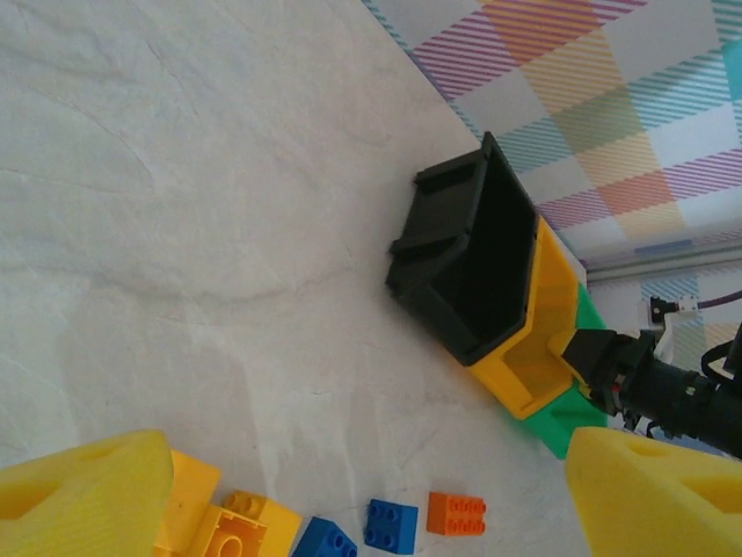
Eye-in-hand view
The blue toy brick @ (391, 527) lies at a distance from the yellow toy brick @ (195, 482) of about 16.7 cm.
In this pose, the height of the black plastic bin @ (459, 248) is 7.8 cm.
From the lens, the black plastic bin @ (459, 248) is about 35.3 cm away.
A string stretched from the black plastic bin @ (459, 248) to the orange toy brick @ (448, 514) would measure 22.5 cm.
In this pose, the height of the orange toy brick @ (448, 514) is 2.3 cm.
